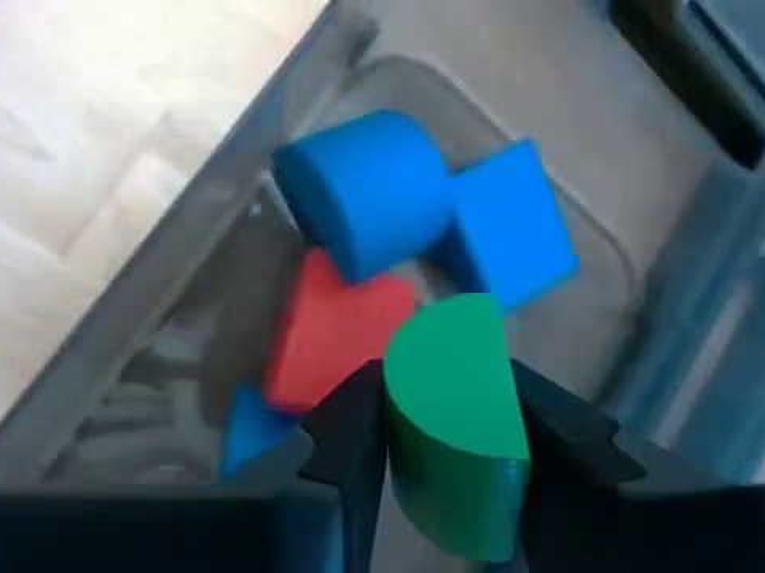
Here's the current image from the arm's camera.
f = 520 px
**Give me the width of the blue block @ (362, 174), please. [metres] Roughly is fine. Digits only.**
0.04

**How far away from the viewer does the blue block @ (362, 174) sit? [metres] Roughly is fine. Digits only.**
0.12

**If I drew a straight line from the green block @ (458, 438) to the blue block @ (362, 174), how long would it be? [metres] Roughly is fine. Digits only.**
0.06

